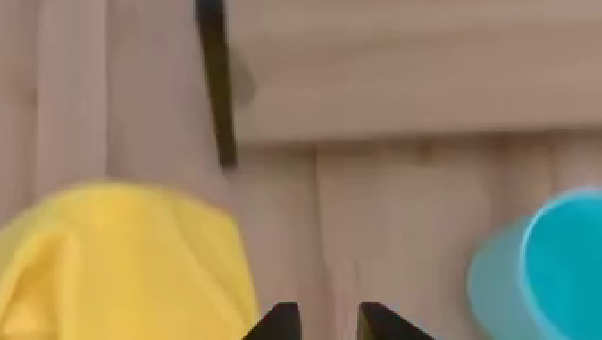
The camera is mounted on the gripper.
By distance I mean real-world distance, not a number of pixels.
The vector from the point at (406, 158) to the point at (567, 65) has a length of 115 mm.
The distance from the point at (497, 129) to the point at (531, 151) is 58 mm.
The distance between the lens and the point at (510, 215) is 393 mm.
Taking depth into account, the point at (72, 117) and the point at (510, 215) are 299 mm apart.
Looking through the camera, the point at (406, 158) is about 397 mm away.
